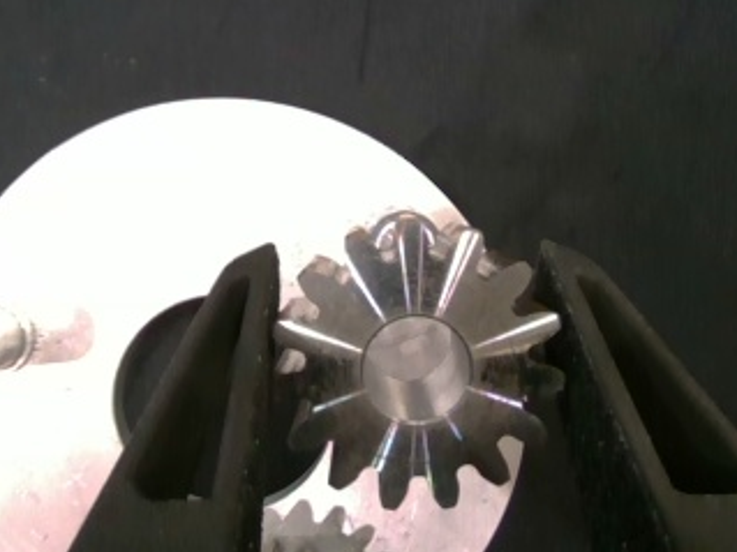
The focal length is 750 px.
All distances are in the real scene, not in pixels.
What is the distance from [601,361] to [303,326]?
0.039 m

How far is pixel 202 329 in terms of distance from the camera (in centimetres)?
9.6

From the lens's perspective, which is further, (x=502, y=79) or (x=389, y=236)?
(x=502, y=79)

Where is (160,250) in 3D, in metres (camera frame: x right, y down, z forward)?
(-0.047, -0.006, 0.167)

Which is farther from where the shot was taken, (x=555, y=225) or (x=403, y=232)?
(x=555, y=225)

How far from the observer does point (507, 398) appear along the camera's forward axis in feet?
0.345

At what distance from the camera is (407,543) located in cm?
17.0

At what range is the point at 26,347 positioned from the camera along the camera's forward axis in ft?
0.543

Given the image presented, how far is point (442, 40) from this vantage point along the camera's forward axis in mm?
172

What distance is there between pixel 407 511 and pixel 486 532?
19mm

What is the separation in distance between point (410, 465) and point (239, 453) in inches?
1.38

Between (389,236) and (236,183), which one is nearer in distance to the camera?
(389,236)

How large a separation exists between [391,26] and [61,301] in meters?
0.097

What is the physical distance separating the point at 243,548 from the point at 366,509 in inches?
3.97

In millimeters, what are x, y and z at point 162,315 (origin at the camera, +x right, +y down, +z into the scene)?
(-48, 9, 173)

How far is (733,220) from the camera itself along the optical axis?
174 millimetres

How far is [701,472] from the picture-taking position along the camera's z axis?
8.5cm

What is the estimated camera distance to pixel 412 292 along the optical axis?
4.12 inches

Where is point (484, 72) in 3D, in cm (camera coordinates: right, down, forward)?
(2.6, -4.6, 17.2)

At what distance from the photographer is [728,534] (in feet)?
0.237

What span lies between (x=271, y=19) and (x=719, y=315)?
0.123 meters
